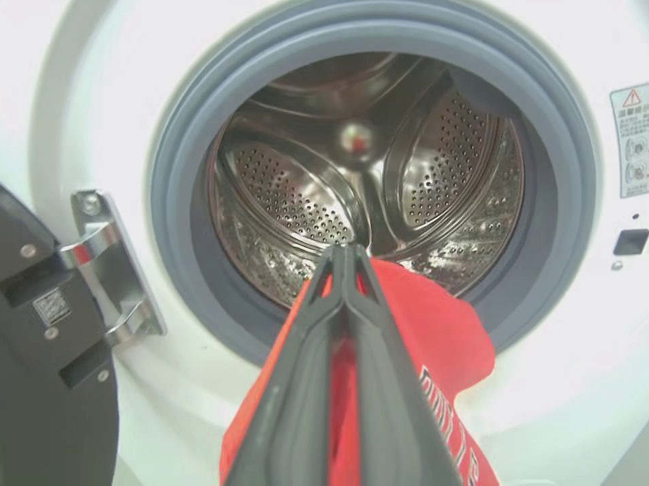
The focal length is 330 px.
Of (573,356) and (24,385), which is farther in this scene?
(573,356)

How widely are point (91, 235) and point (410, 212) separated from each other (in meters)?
0.588

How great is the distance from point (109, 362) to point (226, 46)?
0.248 metres

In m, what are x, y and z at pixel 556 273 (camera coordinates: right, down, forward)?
(0.189, 0.025, 0.255)

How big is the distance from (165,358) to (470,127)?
0.615m

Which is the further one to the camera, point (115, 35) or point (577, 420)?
point (577, 420)

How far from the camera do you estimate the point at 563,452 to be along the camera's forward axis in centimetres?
35.9

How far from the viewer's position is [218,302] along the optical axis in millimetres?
303

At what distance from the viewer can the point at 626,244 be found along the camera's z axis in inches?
9.39

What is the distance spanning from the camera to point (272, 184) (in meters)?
0.678

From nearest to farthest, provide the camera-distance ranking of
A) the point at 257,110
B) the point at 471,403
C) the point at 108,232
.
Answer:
the point at 108,232 < the point at 471,403 < the point at 257,110

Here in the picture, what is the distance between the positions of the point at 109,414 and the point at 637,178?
0.439 meters

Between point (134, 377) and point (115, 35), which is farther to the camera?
point (134, 377)

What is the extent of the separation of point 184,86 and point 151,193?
0.083 metres

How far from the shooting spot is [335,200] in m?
0.705

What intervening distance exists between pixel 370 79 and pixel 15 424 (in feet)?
2.016

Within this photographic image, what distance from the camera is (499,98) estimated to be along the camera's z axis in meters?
0.222

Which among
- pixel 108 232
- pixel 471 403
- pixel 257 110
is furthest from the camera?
pixel 257 110

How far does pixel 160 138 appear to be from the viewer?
0.757 ft

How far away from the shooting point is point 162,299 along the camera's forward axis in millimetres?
304

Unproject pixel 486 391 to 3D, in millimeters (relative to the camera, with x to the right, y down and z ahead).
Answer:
(170, 156, 338)

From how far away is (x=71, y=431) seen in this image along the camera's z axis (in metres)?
0.251

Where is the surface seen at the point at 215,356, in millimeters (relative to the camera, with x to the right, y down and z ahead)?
(-105, 111, 336)
